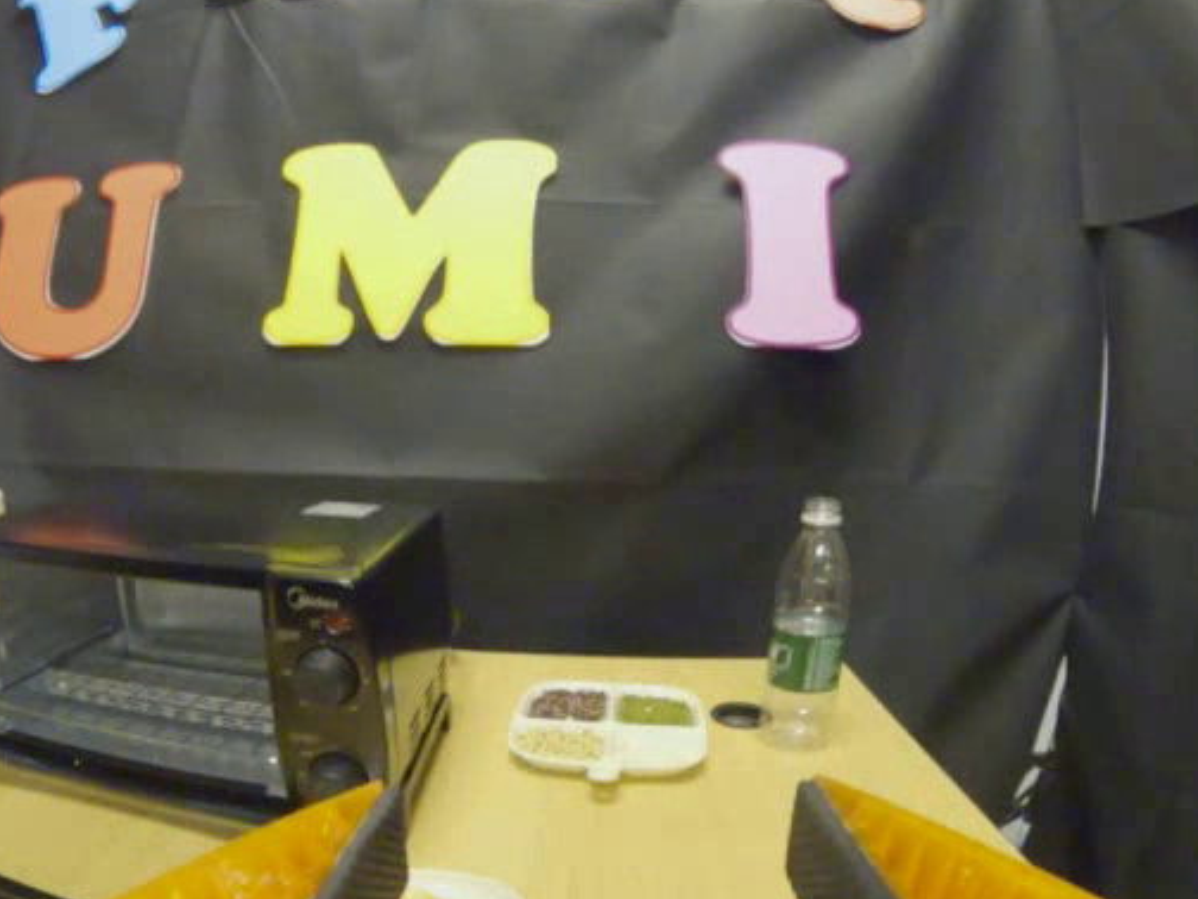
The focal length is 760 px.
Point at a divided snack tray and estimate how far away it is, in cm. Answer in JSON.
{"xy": [612, 731], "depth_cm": 57.9}
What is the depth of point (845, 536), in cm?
90.4
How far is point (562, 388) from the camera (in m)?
0.883
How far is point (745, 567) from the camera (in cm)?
90.6
